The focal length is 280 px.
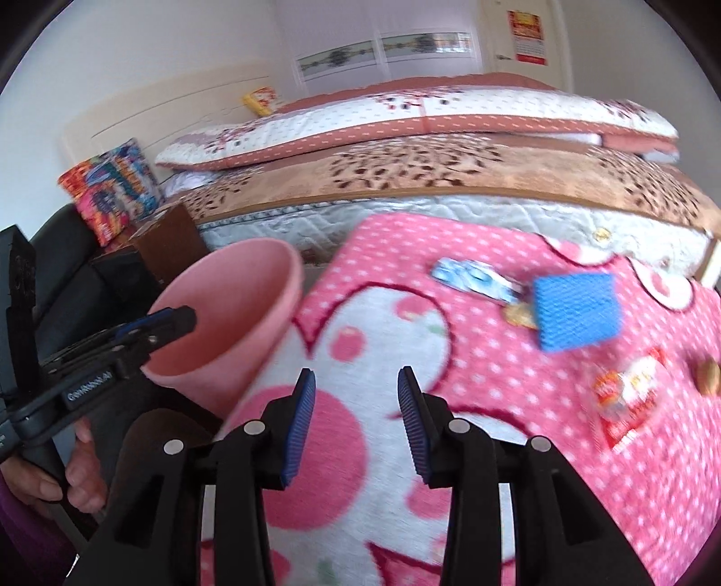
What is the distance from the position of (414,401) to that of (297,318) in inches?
6.93

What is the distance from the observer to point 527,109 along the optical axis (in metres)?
0.455

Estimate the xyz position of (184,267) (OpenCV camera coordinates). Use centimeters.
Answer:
(-43.6, -9.9, 59.5)

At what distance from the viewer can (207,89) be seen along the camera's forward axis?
108.3 cm

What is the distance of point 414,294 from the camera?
0.253m

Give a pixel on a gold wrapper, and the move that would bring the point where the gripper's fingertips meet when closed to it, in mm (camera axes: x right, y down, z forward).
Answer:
(518, 313), offset (131, -30, 73)

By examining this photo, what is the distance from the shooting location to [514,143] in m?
0.483

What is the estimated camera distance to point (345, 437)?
177mm

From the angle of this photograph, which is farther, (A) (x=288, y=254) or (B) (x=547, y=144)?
(B) (x=547, y=144)

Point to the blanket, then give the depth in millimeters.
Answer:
(488, 368), 188 millimeters

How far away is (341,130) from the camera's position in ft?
2.052

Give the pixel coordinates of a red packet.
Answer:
(631, 401)

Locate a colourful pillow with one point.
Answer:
[113,189]

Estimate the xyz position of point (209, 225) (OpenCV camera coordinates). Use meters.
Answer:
(-0.403, -0.219, 0.654)

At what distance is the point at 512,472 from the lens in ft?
0.208

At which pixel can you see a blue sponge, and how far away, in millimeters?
(577,311), 170 millimeters

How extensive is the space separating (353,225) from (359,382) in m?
0.430

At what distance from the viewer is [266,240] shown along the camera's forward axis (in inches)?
13.17

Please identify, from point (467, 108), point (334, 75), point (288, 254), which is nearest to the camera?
point (288, 254)

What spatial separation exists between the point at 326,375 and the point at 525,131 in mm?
722

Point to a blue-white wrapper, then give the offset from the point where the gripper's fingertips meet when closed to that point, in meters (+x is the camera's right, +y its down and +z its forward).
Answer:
(473, 280), offset (0.099, -0.059, 0.097)

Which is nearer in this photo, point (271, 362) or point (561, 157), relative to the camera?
point (271, 362)

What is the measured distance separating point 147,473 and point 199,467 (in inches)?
0.68
